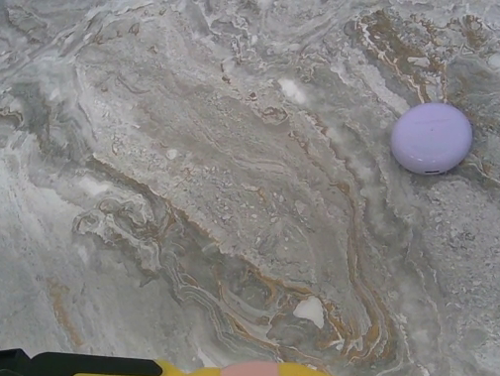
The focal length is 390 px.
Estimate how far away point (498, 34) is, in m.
0.277
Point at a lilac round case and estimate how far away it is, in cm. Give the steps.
Location: (432, 138)
Endpoints: (431, 103), (431, 174)
Apparent span = 174 - 103 = 71 px
Physical span ~ 4.8 cm
Distance from the camera = focal length * physical span / apparent span = 390 * 4.8 / 71 = 26.4 cm
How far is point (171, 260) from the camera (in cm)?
30.4
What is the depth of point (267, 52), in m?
0.338
